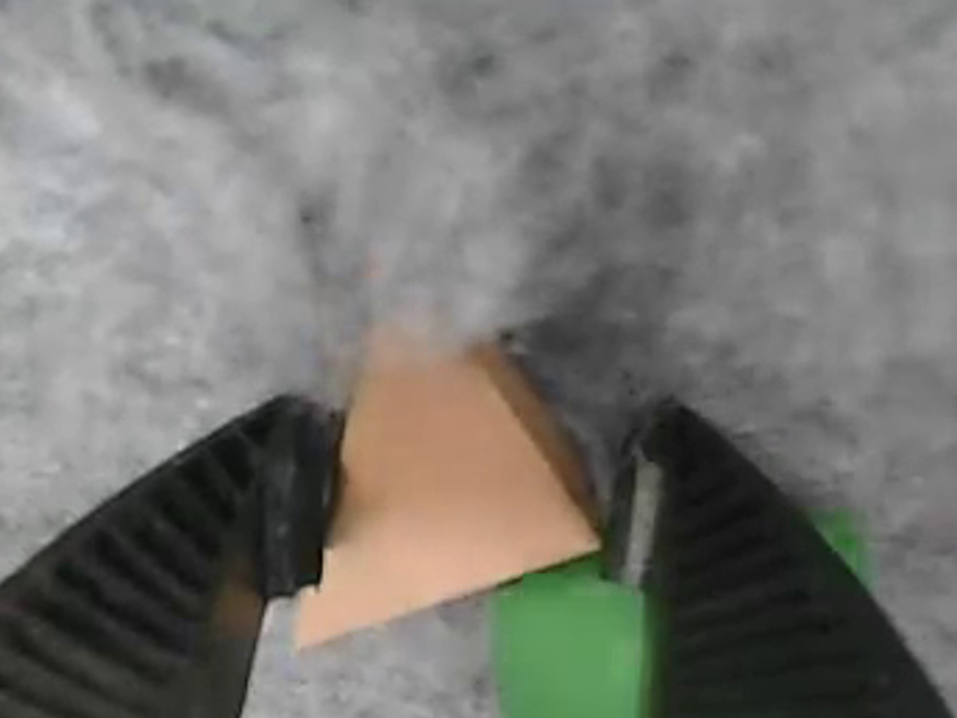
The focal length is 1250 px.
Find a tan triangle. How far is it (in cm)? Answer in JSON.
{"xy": [443, 505], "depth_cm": 11.6}
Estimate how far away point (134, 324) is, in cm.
11.4
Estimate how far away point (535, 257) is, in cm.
11.0
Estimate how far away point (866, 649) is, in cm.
9.2
